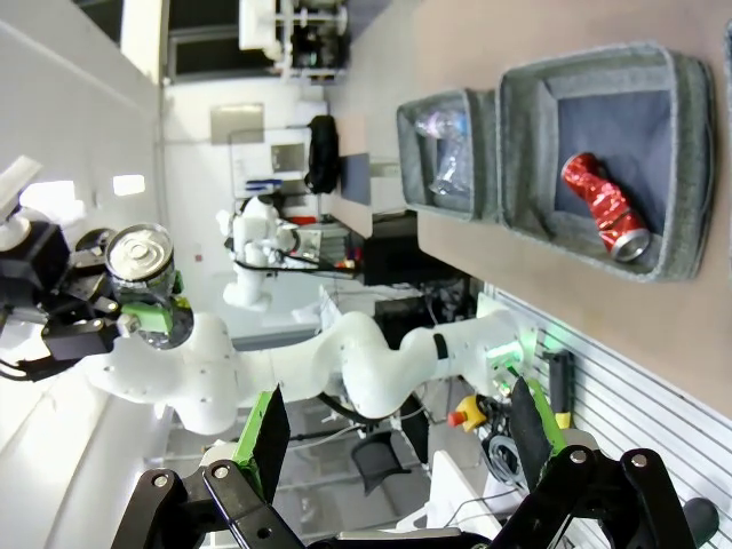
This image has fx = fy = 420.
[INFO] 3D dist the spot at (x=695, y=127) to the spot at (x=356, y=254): 180cm.
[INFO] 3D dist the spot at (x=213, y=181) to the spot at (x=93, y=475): 416cm.
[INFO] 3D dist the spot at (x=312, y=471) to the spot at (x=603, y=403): 338cm.
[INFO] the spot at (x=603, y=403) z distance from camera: 64cm.
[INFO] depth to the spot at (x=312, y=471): 351cm.
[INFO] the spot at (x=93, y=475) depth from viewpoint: 211cm.
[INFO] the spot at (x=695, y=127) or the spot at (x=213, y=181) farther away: The spot at (x=213, y=181).
